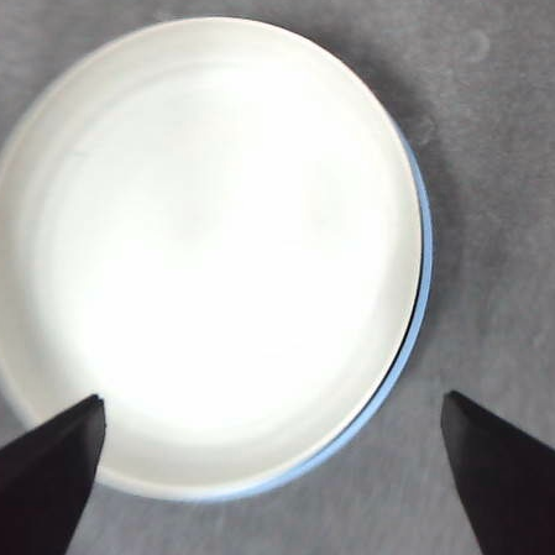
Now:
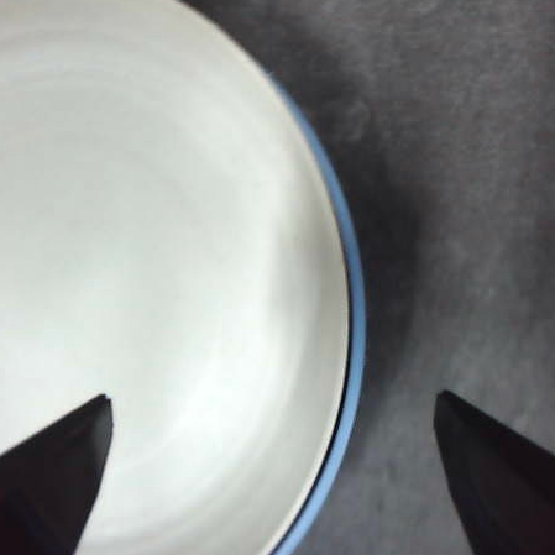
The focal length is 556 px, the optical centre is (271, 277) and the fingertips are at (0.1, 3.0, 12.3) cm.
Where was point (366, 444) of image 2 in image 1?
[423, 358]
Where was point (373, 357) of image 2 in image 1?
[431, 296]
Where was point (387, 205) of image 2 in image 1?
[445, 188]
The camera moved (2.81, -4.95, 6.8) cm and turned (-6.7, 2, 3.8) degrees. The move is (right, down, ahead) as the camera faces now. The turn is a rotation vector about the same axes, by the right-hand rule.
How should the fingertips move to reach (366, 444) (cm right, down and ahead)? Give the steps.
Same point in image 1: (423, 358)
Lens distortion: small
Corrected for the turn = (423, 358) rotated by (6.7, -2, -3.8) degrees = (404, 283)
Shift in y = 283 - 444 = -161 px
Pixels from centre = 283 - 277 = 6 px
Depth = (focal length * move down - pixels from centre * move ahead) / shift = (556 * (-4.95) - 6 * 6.8) / (-161) = (-2752.2 - 40.8) / (-161) = -2793 / (-161) = 17.3 cm
Right of the camera = (x - centre x) * depth / focal length = (366 - 271) * 17.3 / 556 = 3.0 cm
Down from the camera = (y - centre y) * depth / focal length = (444 - 277) * 17.3 / 556 = 5.2 cm
Offset = (right, down, depth) - fingertips = (3.0, 5.2, 17.3) - (0.1, 3.0, 12.3) = (2.9, 2.2, 5.0) cm
Is that point where the fingertips would close? no
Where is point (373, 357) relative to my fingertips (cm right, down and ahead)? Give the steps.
Same point in image 1: (431, 296)
Lens distortion: small
Corrected for the turn = (431, 296) rotated by (6.7, -2, -3.8) degrees = (410, 221)
Shift in y = 221 - 357 = -136 px
Pixels from centre = 221 - 277 = -56 px
Depth = (focal length * move down - pixels from centre * move ahead) / shift = (556 * (-4.95) - (-56) * 6.8) / (-136) = (-2752.2 - (-380.8)) / (-136) = -2371.4 / (-136) = 17.4 cm
Right of the camera = (x - centre x) * depth / focal length = (373 - 271) * 17.4 / 556 = 3.2 cm
Down from the camera = (y - centre y) * depth / focal length = (357 - 277) * 17.4 / 556 = 2.5 cm
Offset = (right, down, depth) - fingertips = (3.2, 2.5, 17.4) - (0.1, 3.0, 12.3) = (3.1, -0.5, 5.1) cm
Is that point where the fingertips would close? no
